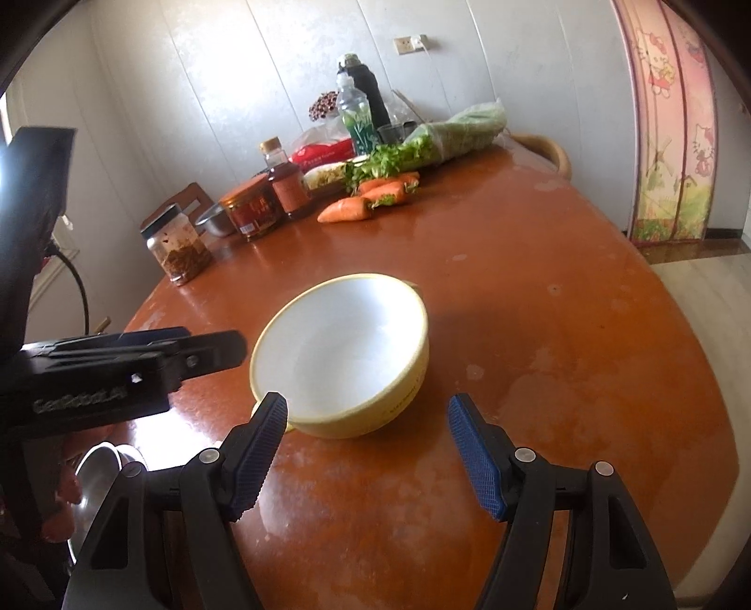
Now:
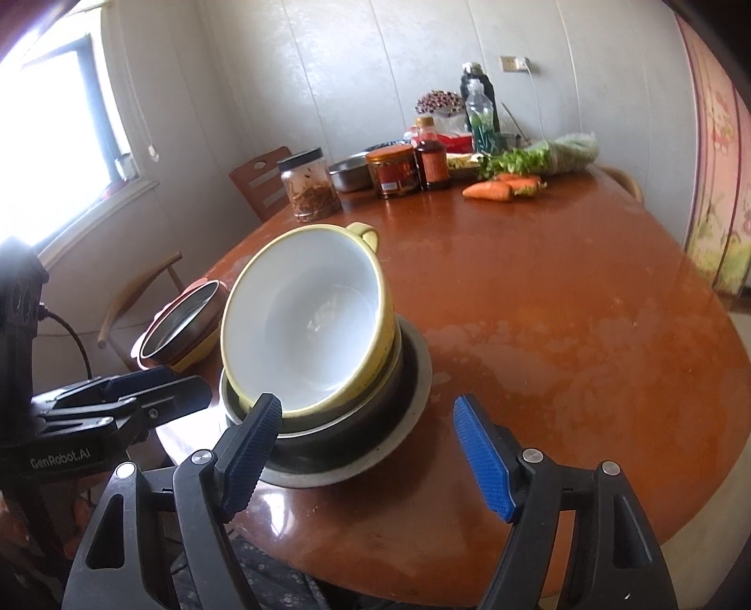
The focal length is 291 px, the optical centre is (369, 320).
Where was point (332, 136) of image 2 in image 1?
[234, 162]
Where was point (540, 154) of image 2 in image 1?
[418, 143]
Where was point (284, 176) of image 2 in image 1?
[149, 244]
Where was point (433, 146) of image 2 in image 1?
[283, 171]
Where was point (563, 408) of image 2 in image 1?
[330, 564]
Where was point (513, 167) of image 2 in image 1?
[378, 170]
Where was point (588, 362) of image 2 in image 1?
[386, 499]
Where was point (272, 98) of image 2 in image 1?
[173, 136]
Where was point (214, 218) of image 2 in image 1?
[138, 272]
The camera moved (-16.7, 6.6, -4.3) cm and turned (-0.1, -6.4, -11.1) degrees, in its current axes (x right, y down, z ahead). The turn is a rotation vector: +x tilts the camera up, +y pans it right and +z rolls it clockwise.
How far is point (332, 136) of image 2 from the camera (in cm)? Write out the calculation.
Match in image 1: (234, 162)
Lens distortion: too large to triangulate
Depth by eye: about 119.7 cm
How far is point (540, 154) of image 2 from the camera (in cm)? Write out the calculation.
Match in image 1: (418, 143)
Lens distortion: too large to triangulate
Depth by eye: about 44.9 cm
